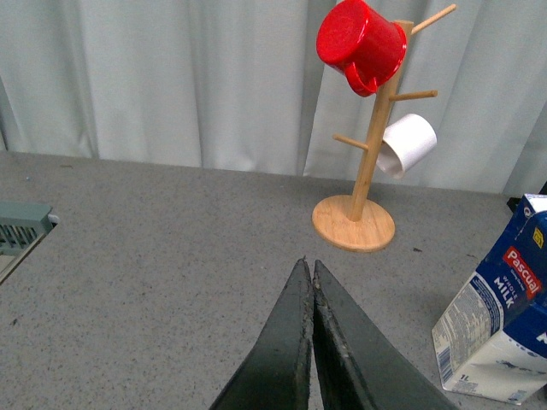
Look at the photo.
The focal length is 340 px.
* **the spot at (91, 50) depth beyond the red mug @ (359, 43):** 216 mm
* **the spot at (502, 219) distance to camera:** 586 mm
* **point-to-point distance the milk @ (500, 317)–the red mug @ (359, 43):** 276 mm
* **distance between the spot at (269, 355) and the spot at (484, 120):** 647 mm
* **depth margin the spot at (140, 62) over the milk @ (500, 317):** 262 mm
